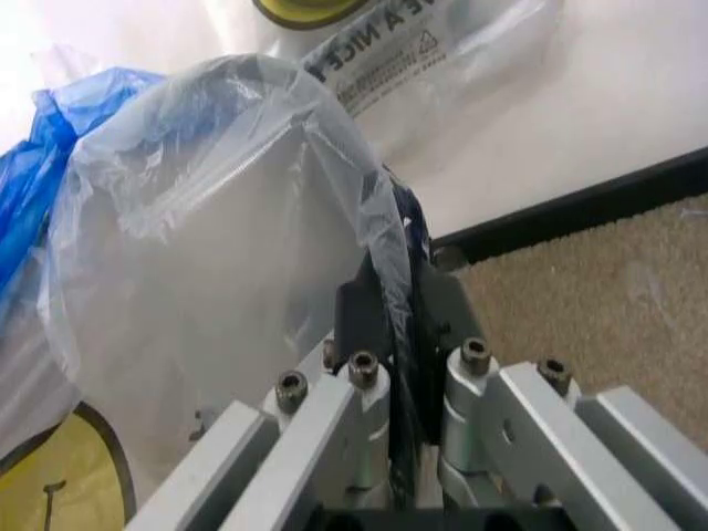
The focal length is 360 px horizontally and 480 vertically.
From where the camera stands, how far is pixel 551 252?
48.0 cm

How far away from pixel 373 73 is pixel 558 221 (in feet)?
0.962

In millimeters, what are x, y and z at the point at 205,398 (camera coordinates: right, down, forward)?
(-69, 46, 172)

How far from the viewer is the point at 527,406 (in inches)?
2.75

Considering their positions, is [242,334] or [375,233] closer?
[375,233]

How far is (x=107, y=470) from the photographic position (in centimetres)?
17.1

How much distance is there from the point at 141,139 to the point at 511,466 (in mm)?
161

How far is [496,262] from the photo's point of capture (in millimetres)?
513

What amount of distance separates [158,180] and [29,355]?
0.307 ft

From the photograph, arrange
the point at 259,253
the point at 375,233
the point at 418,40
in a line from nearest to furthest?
1. the point at 375,233
2. the point at 259,253
3. the point at 418,40

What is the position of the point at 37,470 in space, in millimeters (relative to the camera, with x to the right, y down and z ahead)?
(-146, 70, 166)

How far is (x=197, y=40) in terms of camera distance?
1.272ft

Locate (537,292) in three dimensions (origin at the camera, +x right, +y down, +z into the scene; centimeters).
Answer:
(24.5, 2.2, 46.5)

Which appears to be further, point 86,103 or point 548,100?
point 548,100

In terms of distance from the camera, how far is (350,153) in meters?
0.113

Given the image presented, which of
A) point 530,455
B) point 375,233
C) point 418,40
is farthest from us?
point 418,40

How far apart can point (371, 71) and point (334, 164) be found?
27.0 cm

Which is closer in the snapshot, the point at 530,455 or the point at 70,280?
the point at 530,455

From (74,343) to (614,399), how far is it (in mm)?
206

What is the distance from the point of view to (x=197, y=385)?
0.561 ft

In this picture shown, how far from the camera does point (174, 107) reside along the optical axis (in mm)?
144

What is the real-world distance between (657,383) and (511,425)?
0.397 meters

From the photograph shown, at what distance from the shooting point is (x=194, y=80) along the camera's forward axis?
0.455 ft
